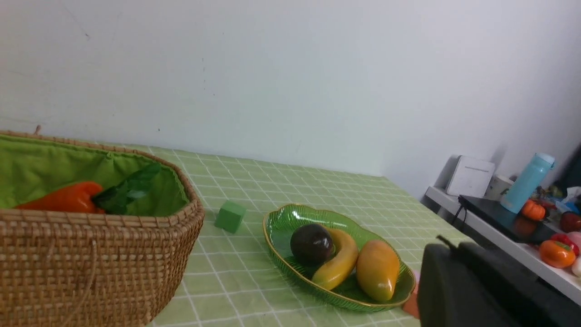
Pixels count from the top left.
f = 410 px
the spot at (x=3, y=166) depth value: 41.7 centimetres
farther from camera (the spot at (x=120, y=240) vs the spot at (x=289, y=251)): the spot at (x=289, y=251)
range to the spot at (x=532, y=62): 120.7 centimetres
the spot at (x=322, y=309) z-depth: 52.1 centimetres
the spot at (x=72, y=250) to the spot at (x=120, y=240) dist: 3.4 centimetres
Euclidean the spot at (x=289, y=251)–the spot at (x=3, y=166): 37.1 centimetres
